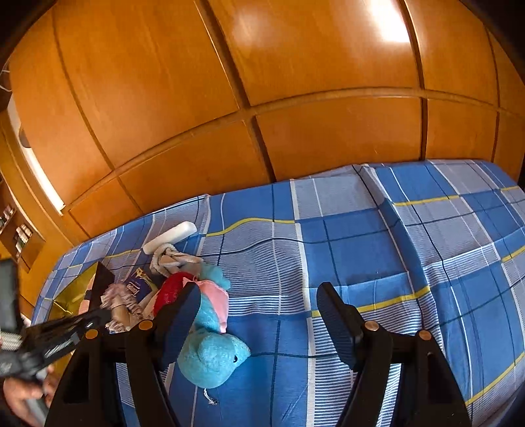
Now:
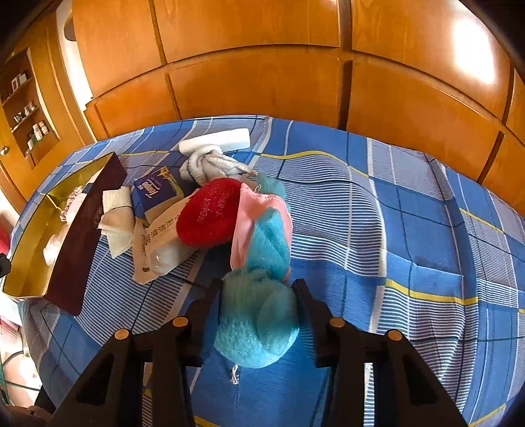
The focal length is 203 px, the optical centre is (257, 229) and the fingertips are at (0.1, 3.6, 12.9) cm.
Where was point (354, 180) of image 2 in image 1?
[276, 234]
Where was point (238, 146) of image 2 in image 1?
[187, 234]
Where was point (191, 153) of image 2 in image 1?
[152, 255]
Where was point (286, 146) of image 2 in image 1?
[223, 221]
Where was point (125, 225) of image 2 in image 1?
[124, 320]
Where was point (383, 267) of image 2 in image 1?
[307, 302]
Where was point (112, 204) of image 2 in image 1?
[110, 305]
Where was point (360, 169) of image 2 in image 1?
[286, 218]
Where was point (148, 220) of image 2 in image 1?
[138, 313]
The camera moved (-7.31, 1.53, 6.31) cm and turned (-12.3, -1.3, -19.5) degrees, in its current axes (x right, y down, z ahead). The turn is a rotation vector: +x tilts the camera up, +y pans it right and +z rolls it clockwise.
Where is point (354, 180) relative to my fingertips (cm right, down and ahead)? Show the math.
In image 1: (276, 234)
Lens distortion: too large to triangulate
Depth ≈ 21.0 cm
Right of the camera ≈ 11.2 cm
Down from the camera ≈ -5.7 cm
Offset = (right, down, depth) - fingertips = (11.2, -5.7, 21.0) - (0.1, 3.6, 12.9) = (11.1, -9.3, 8.1) cm
Between the fingers? no
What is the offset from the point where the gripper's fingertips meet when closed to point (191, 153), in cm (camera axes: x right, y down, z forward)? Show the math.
In image 1: (152, 255)
Lens distortion: too large to triangulate
Depth ≈ 25.1 cm
Right of the camera ≈ -9.1 cm
Down from the camera ≈ -10.3 cm
Offset = (right, down, depth) - fingertips = (-9.1, -10.3, 25.1) - (0.1, 3.6, 12.9) = (-9.2, -13.9, 12.2) cm
Between the fingers? no
